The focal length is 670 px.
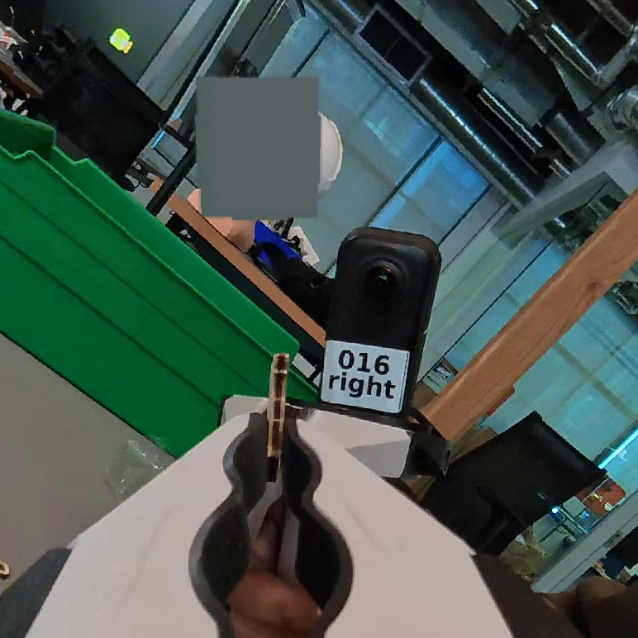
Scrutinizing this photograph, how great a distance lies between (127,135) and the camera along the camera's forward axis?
3.274 meters

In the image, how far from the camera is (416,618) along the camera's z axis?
77 millimetres

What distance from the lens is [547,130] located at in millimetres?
5515

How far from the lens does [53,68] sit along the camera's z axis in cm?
341.4

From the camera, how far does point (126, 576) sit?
8.3cm

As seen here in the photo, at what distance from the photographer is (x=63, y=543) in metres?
0.268
